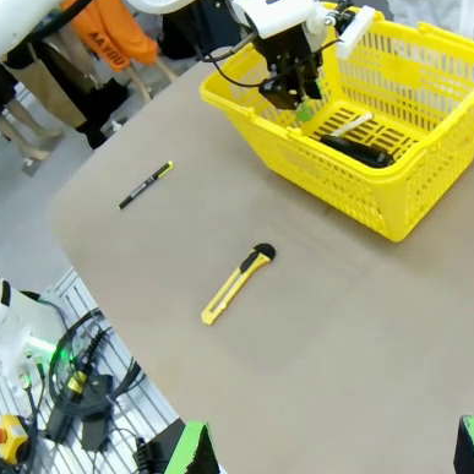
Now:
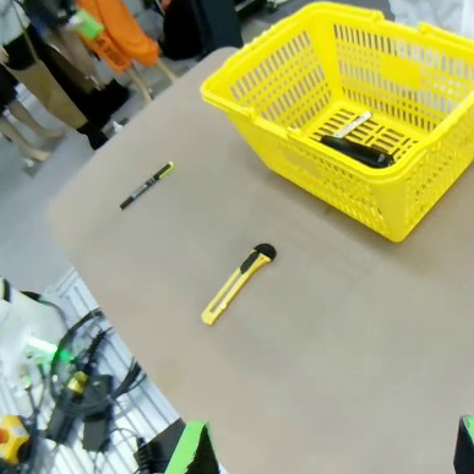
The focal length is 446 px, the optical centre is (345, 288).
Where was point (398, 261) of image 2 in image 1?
[398, 261]
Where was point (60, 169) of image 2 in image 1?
[59, 168]
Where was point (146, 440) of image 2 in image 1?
[145, 440]
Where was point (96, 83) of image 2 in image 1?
[95, 83]
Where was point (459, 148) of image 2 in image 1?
[460, 148]
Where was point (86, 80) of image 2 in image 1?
[85, 79]
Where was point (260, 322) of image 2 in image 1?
[259, 322]
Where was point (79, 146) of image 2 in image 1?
[77, 145]
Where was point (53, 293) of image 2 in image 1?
[52, 293]
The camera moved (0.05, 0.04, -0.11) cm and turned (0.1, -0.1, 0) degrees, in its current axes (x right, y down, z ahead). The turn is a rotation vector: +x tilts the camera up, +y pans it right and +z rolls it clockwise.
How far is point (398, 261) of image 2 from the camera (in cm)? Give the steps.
In image 1: (398, 261)
Lens distortion: small
Without the rotation = (398, 261) rotated by (-0.1, 0.1, 0) degrees = (399, 262)
Disparity in x = 399 - 398 = 1 px, too small to triangulate
Estimated depth ~ 59.0 cm
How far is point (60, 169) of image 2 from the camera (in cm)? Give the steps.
In image 1: (59, 168)
Lens distortion: too large to triangulate
Estimated depth ~ 249.0 cm
